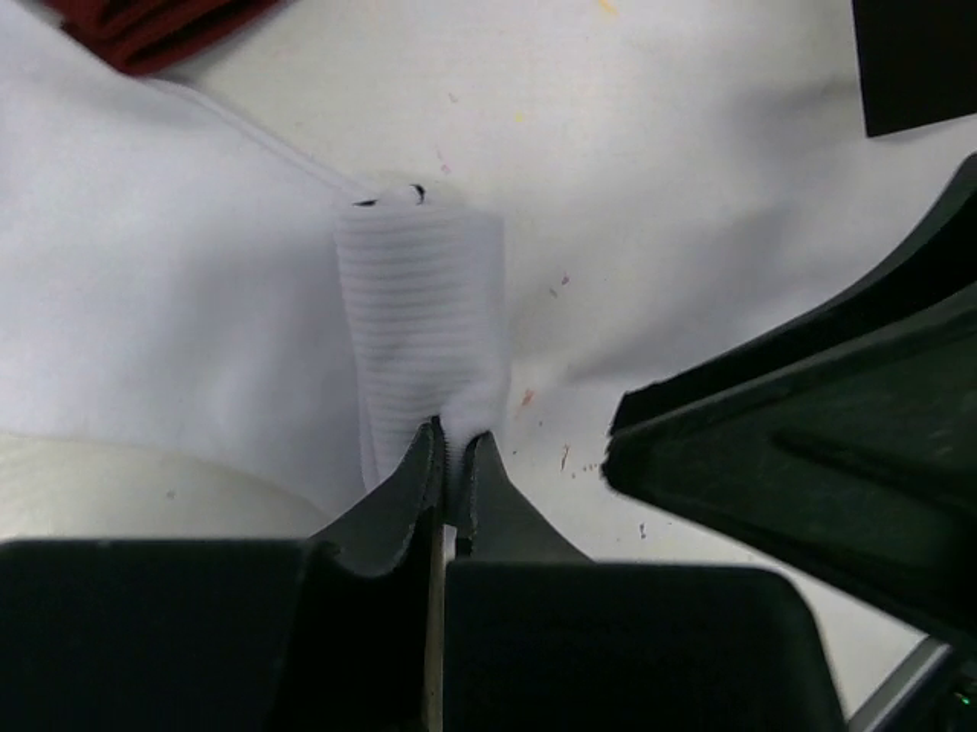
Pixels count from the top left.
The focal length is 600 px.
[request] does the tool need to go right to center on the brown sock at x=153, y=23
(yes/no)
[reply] No
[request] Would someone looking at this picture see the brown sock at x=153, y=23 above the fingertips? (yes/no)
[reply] Yes
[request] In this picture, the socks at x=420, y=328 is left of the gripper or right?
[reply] left
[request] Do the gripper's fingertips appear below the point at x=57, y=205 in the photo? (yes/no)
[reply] Yes
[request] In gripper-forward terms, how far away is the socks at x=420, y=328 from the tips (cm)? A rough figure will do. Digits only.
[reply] 2
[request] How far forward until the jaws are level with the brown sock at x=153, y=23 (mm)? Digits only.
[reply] 51
